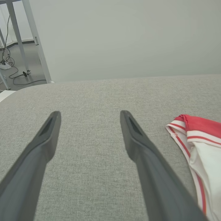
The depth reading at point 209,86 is 0.369 meters.
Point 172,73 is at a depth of 0.663 meters.
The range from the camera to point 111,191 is 0.187 meters.
